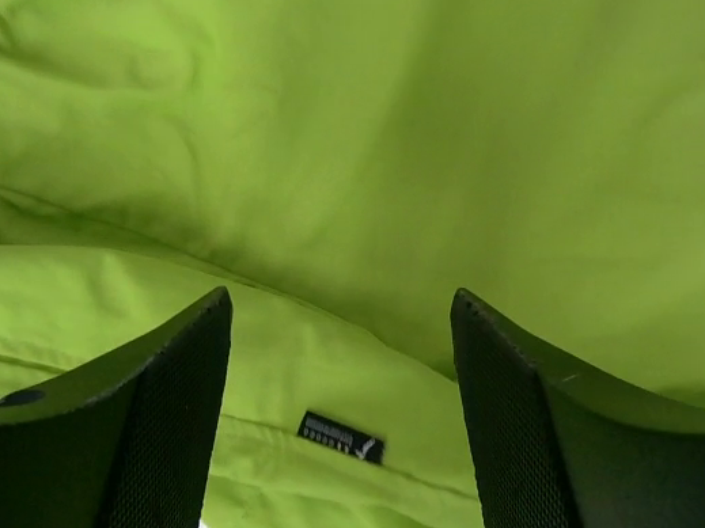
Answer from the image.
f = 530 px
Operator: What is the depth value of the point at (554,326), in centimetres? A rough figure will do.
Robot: 23cm
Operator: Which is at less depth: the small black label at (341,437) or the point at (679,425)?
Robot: the point at (679,425)
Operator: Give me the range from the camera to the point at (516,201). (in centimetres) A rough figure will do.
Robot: 23cm
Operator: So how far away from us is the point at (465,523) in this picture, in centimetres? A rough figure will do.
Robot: 21cm
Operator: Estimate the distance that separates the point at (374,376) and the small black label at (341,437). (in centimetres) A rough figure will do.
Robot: 3cm
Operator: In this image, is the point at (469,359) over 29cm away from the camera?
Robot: no
